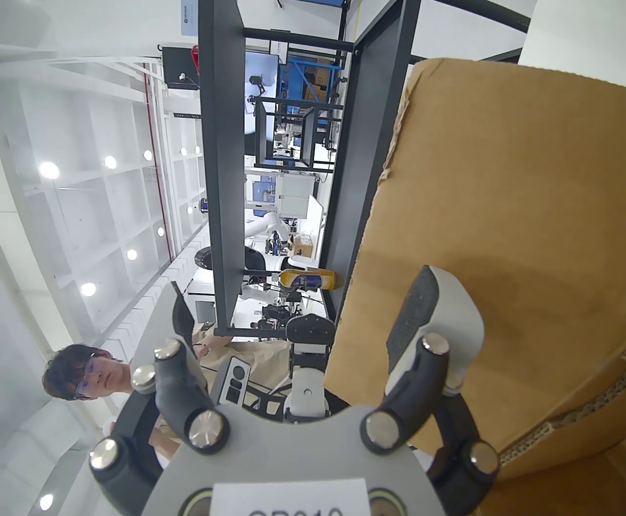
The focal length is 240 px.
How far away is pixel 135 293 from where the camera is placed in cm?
476.5

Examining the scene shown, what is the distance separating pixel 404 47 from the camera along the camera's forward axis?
401 millimetres

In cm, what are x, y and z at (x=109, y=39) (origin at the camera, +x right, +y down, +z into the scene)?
(-255.8, -284.8, 270.1)

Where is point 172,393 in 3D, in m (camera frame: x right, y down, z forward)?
(-0.037, 0.038, 0.065)

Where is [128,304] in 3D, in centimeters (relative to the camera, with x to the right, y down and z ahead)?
(-352.7, 93.5, 458.7)

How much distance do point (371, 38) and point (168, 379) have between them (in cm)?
74.3

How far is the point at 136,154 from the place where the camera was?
14.731 feet

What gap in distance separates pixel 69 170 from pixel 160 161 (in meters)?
1.573

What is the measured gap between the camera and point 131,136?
432.8 centimetres

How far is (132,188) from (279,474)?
19.188 feet

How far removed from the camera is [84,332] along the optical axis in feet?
12.254

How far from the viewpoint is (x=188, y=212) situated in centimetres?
562.0

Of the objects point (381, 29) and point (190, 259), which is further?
point (190, 259)

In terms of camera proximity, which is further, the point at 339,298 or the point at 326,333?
the point at 339,298

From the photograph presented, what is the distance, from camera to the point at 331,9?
9.146 ft

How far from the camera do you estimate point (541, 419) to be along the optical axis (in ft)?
0.361

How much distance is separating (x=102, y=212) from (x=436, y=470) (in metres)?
5.485

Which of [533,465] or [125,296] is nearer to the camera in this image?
[533,465]

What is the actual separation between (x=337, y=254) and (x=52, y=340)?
479.3 centimetres

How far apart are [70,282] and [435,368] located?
5.024 meters

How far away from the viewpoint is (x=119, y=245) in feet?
14.168

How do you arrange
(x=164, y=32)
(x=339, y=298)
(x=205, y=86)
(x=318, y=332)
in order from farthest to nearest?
(x=164, y=32)
(x=339, y=298)
(x=205, y=86)
(x=318, y=332)

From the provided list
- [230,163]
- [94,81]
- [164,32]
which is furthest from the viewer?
[94,81]
